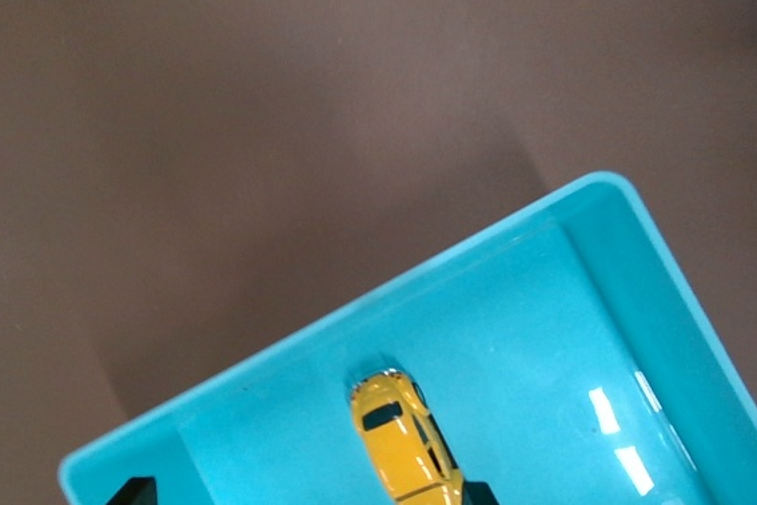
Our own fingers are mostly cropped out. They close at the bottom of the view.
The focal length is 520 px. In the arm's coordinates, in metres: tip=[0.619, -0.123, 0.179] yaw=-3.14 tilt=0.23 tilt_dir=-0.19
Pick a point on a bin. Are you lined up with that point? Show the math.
Bin: pixel (558, 341)
Spot straight below the gripper: (385, 381)
Error right in the image ≈ 0.104 m
Error up in the image ≈ 0.024 m
Image right, in the arm's axes = (cos(yaw), sin(yaw)) = (cos(-3.14), sin(-3.14)) = (-1.000, -0.002)
Image up, in the arm's axes = (-sin(yaw), cos(yaw)) = (0.002, -1.000)
Move = error right × image right + error up × image up = 0.104 × (-1.000, -0.002) + 0.024 × (0.002, -1.000) = (-0.104, -0.024) m
New position = tip + move = (0.619, -0.123) + (-0.104, -0.024) = (0.515, -0.147) m
Length of the move = √((-0.104)² + (-0.024)²) = 0.107 m
Lined up (within 0.02 m)? 0.107 ≥ 0.02, so no
